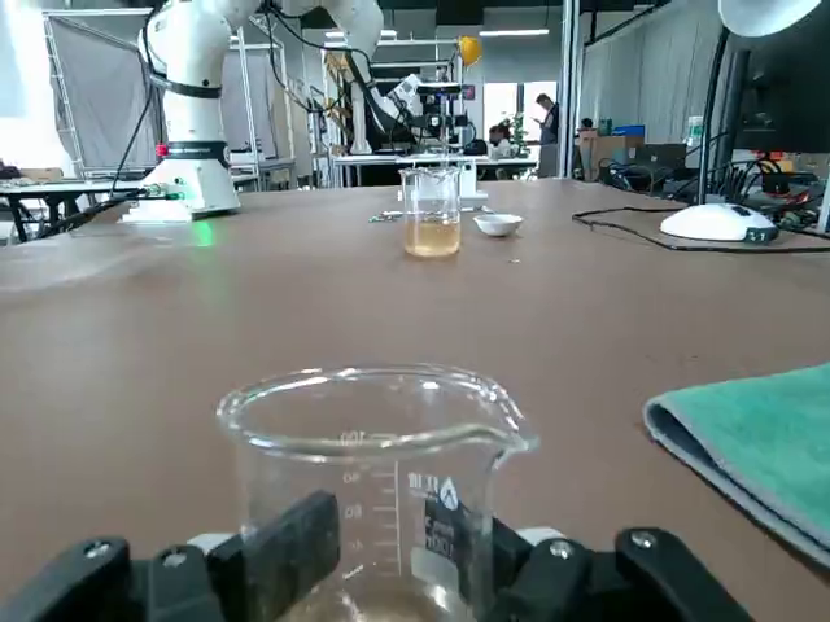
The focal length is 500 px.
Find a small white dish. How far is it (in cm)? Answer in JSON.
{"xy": [497, 226], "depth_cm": 69.5}
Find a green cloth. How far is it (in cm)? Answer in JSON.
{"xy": [754, 434], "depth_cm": 20.3}
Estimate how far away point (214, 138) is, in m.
1.02
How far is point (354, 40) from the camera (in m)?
1.04
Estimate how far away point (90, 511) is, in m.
0.19
